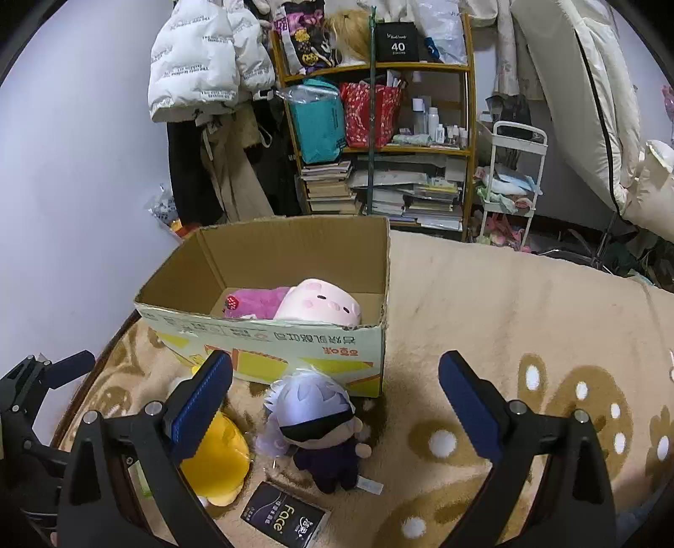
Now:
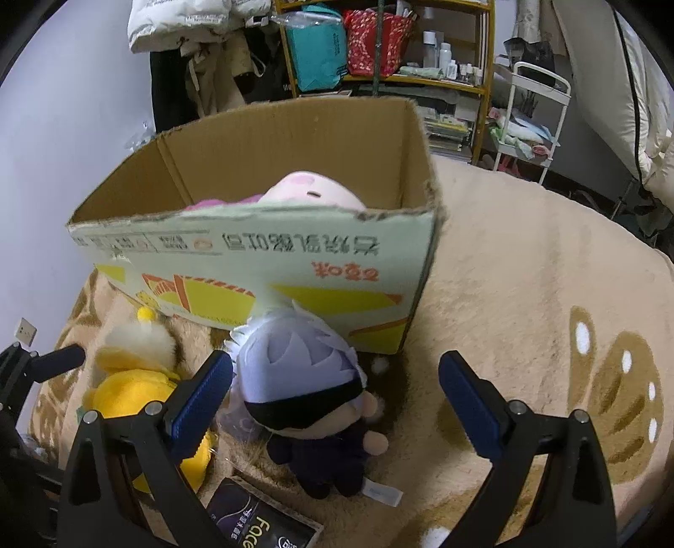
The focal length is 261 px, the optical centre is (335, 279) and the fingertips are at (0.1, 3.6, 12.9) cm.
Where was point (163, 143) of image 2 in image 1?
[201, 236]
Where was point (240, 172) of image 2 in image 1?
[263, 265]
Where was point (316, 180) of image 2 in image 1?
[323, 286]
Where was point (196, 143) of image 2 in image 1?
[230, 241]
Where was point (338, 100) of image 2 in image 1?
[337, 218]
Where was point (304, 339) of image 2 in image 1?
[318, 387]
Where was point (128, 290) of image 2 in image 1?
[183, 352]
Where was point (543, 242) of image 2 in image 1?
[504, 303]
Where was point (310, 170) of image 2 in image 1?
[318, 277]
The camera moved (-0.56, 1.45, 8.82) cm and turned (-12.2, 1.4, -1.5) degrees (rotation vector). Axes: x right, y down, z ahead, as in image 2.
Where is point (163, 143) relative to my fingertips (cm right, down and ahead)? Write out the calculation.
Same point in image 1: (201, 236)
Lens distortion: too large to triangulate
Depth by eye: about 19.4 cm
Right of the camera: about -17.6 cm
Down from the camera: about -13.9 cm
From the fingertips = (right, down, depth) - fingertips = (-17.6, -13.9, 19.4) - (0.1, 3.6, 12.9) = (-17.7, -17.5, 6.5) cm
Would closing now pinch that exact spot? no
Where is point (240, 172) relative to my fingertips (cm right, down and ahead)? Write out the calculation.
Same point in image 1: (263, 265)
Lens distortion: too large to triangulate
Depth by eye: about 22.3 cm
Right of the camera: about -9.2 cm
Down from the camera: about -10.3 cm
From the fingertips = (right, down, depth) - fingertips = (-9.2, -10.3, 22.3) - (0.1, 3.6, 12.9) = (-9.3, -13.9, 9.4) cm
Would closing now pinch that exact spot? no
